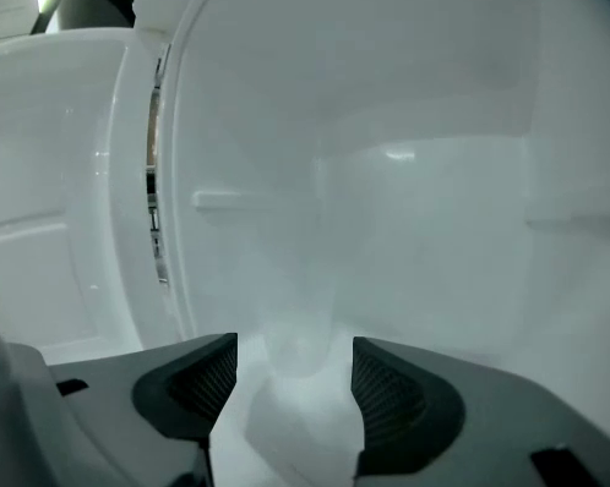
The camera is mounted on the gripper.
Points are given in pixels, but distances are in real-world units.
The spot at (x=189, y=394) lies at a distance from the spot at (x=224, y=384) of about 3.0 centimeters.
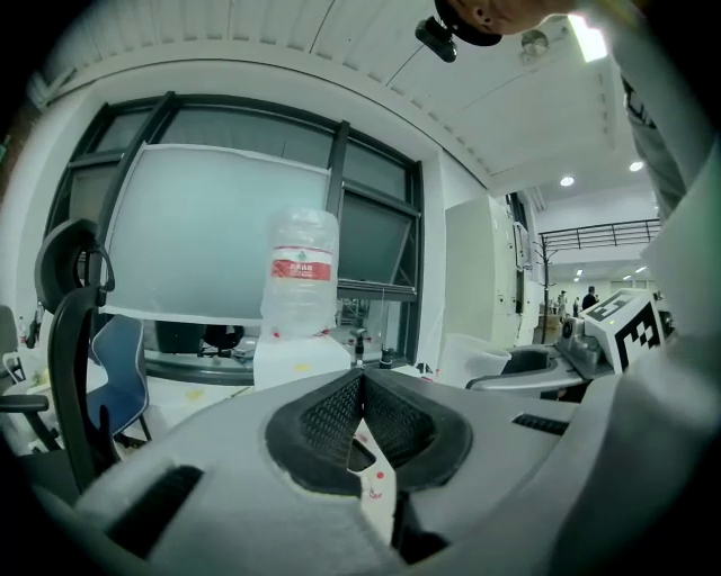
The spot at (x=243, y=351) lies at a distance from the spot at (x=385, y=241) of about 201.8 centimeters.
